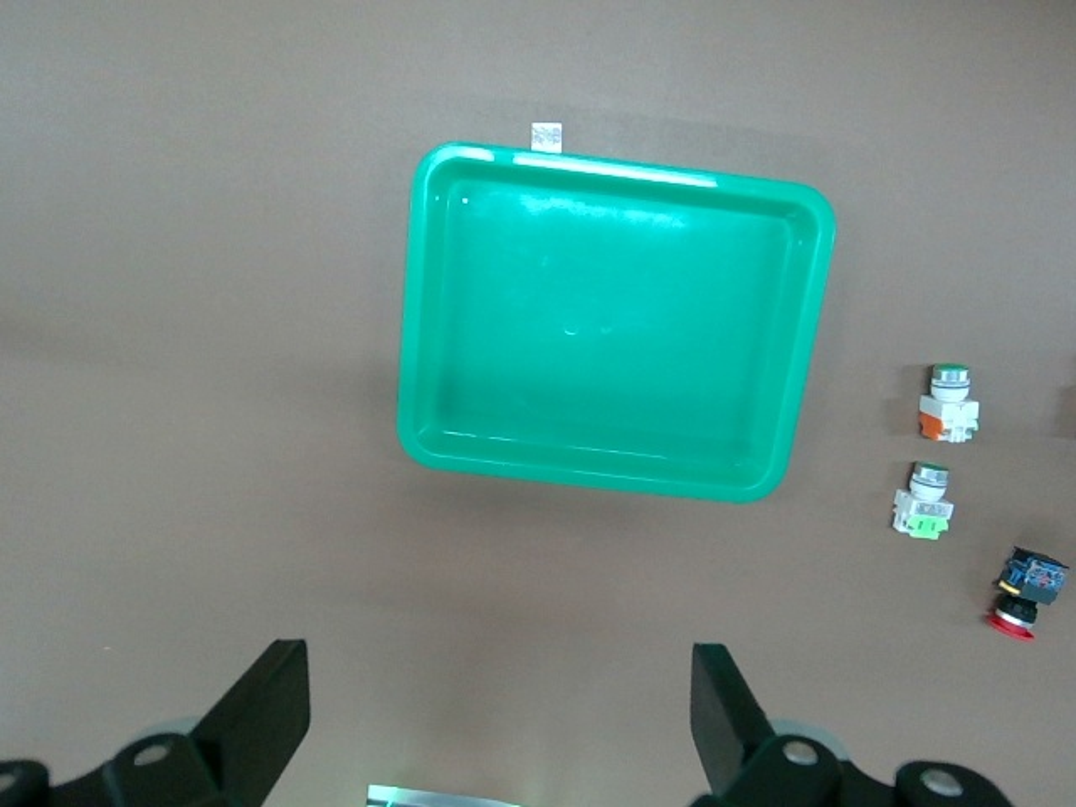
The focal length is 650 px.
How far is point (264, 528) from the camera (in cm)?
60.0
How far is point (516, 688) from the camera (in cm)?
63.9
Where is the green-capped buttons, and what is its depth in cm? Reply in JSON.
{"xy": [922, 501], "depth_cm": 56.4}
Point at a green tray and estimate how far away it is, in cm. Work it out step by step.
Pixel: (411, 422)
Endpoints: (404, 300), (812, 348)
Span in pixels = sqrt((812 - 404)^2 + (348 - 300)^2) = 411 px
Actual span: about 33.1 cm
Distance = focal length * actual span / span in pixels = 650 * 33.1 / 411 = 52.3 cm
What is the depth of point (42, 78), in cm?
50.6
